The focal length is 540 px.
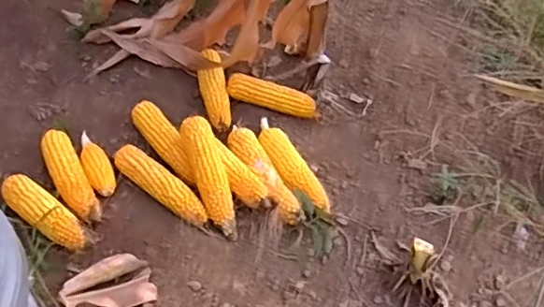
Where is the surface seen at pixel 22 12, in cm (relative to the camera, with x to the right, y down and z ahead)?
(-65.8, -37.2, 142.8)

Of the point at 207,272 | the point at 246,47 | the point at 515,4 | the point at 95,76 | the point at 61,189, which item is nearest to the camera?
the point at 207,272

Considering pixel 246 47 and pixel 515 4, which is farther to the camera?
pixel 515 4

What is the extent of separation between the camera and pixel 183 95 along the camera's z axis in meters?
1.223

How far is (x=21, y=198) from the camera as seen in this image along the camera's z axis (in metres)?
0.945

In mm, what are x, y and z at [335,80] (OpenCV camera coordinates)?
(157, -183, 1349)

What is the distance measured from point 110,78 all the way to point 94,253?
49.9cm

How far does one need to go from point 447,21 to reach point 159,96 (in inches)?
42.39

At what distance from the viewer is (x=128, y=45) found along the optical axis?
1298mm

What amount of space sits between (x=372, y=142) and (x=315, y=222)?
304mm

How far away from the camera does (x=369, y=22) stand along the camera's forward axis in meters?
1.564

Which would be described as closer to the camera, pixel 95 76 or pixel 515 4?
pixel 95 76

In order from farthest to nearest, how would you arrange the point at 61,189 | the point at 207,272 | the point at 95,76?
1. the point at 95,76
2. the point at 61,189
3. the point at 207,272

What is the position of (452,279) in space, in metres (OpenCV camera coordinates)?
(0.321, 0.223, 0.960)

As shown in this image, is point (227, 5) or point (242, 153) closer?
point (242, 153)

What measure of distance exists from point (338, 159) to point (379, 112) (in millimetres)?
180

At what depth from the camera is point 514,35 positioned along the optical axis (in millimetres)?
1535

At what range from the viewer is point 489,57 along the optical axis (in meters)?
1.589

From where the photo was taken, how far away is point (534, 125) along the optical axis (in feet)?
4.304

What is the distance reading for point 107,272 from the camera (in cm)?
85.4

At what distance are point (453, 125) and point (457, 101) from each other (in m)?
0.103

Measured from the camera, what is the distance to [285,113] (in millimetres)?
1204

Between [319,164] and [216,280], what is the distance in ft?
1.236
